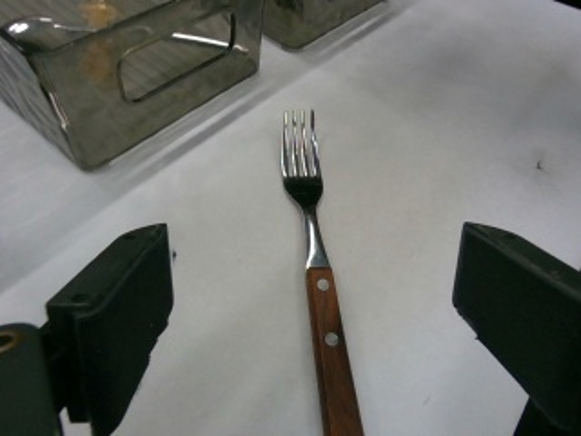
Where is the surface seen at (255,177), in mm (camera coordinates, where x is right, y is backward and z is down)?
(-21, -237, -25)

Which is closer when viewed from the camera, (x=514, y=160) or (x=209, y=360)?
(x=209, y=360)

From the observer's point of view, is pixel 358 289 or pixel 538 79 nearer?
pixel 358 289

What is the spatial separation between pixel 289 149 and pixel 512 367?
19.3 centimetres

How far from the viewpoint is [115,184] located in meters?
0.222

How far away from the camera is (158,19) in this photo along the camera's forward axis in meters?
0.195

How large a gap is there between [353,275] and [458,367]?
64mm

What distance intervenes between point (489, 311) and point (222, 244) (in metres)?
0.145

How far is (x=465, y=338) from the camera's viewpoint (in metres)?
0.191

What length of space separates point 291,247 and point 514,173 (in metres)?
0.164

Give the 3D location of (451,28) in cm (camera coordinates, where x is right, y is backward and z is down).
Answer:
(14.8, -36.6, -17.6)

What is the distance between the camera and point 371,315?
7.63 inches

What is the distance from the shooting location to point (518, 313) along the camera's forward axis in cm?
7.8

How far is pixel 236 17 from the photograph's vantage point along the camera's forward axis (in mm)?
239

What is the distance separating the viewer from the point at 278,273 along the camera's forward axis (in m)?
0.202

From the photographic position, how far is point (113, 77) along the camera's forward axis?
195 millimetres

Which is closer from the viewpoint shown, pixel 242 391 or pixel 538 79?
pixel 242 391

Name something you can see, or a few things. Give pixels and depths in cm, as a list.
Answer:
- fork [311, 226]: 21.6 cm
